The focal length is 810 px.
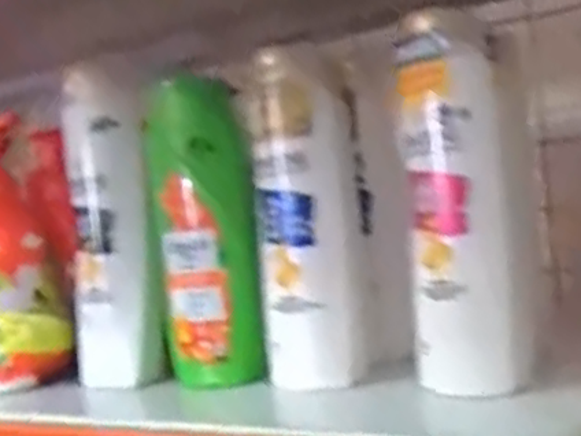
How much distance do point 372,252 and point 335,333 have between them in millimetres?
64

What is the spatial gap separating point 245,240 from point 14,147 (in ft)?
0.88

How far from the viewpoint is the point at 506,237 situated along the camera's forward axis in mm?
345

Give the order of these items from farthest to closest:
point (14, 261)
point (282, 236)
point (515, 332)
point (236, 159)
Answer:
point (14, 261) > point (236, 159) > point (282, 236) > point (515, 332)

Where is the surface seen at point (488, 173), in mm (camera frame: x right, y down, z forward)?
(85, -19, 346)

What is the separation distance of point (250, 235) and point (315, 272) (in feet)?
0.20

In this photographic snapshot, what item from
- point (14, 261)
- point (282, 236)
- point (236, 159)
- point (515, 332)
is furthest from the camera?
point (14, 261)

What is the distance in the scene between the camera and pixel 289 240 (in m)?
0.40

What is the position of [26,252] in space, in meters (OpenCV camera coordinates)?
(-0.160, 0.021, 0.491)

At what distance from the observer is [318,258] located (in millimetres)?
392

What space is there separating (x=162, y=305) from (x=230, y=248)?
57 millimetres

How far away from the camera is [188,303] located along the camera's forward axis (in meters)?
0.43

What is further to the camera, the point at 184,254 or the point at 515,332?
the point at 184,254

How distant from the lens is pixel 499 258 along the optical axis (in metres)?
0.34

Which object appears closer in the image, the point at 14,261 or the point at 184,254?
the point at 184,254

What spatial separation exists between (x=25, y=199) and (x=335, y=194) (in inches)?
11.10

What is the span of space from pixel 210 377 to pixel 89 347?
0.08 m

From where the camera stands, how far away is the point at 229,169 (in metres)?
0.43

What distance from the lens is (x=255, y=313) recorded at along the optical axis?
0.43m

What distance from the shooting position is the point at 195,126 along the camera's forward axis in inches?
17.55

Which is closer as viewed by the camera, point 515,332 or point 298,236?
point 515,332

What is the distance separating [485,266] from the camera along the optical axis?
34.6cm

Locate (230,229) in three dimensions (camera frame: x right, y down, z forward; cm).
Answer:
(-3.2, 0.6, 43.2)
